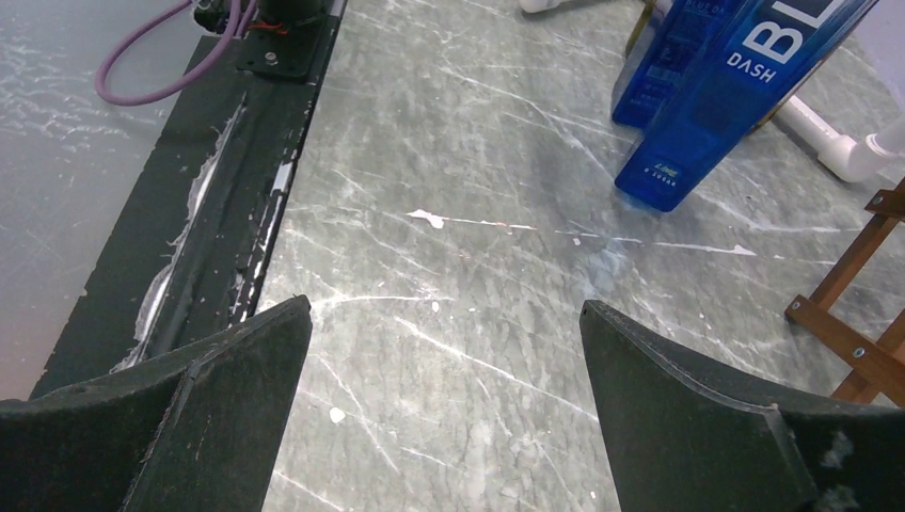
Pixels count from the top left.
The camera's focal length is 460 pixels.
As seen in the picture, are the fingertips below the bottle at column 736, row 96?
Yes.
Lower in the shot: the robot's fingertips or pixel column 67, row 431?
In the shot, pixel column 67, row 431 appears lower than the robot's fingertips.
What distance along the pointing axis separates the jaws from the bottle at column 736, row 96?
Approx. 0.211m.
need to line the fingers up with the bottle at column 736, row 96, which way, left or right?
Going by the photo, right.
